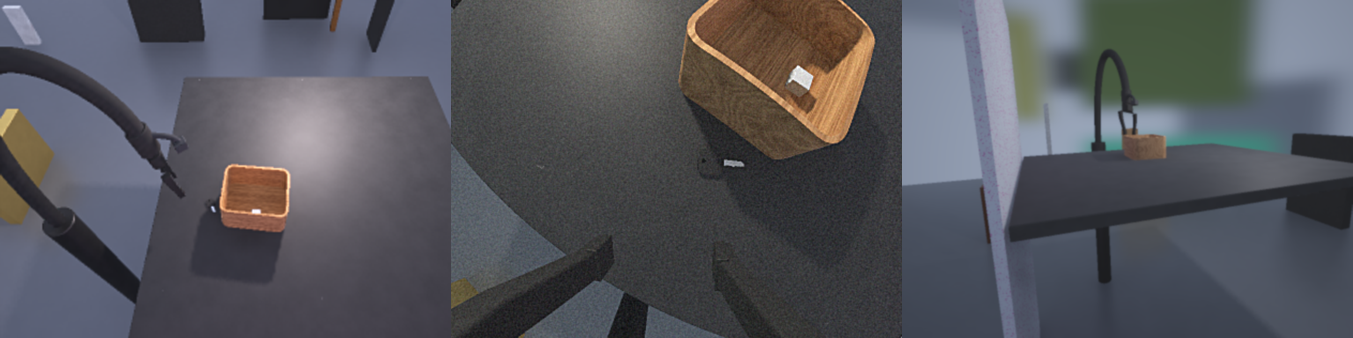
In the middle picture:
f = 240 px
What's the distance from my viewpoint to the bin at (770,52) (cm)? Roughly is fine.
24 cm
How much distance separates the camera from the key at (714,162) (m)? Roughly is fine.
0.22 m
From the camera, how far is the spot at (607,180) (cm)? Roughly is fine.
22 cm
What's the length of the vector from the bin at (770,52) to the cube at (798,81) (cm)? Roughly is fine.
6 cm
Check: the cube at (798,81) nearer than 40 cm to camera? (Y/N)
Y
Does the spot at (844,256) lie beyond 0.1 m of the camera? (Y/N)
Y
